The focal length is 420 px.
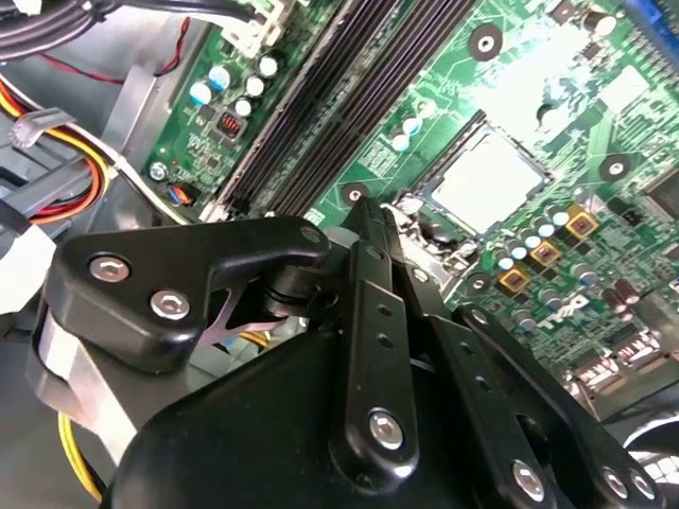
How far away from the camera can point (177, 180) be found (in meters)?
0.184

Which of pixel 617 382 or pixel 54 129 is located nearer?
pixel 54 129

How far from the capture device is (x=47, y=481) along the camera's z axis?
7.12 inches

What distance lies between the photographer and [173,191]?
17.1 cm

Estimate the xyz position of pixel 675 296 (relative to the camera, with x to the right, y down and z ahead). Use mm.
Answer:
(161, 21, 198)

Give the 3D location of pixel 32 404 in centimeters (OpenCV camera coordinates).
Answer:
(-14.4, 7.2, 19.6)

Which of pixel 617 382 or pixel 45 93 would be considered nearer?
pixel 45 93

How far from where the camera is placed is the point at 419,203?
18.1cm

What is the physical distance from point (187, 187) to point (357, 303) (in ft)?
0.400

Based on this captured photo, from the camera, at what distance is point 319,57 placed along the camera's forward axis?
147mm

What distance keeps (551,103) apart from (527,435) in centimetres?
12.2

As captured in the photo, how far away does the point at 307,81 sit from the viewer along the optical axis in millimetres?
152

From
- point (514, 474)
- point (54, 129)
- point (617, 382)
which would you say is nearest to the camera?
point (514, 474)

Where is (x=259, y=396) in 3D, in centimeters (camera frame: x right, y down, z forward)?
(-1.3, 2.3, 6.6)

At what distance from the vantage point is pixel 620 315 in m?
0.195

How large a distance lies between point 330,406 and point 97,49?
0.574 ft

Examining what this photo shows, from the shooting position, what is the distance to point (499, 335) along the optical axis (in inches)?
4.54

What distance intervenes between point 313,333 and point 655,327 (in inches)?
7.16

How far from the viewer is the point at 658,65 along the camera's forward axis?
149 millimetres

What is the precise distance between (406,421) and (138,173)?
0.166 m

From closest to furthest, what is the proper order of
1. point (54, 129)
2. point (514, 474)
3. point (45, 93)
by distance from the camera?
point (514, 474), point (54, 129), point (45, 93)

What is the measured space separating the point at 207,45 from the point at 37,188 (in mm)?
78

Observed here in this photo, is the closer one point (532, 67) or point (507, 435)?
point (507, 435)
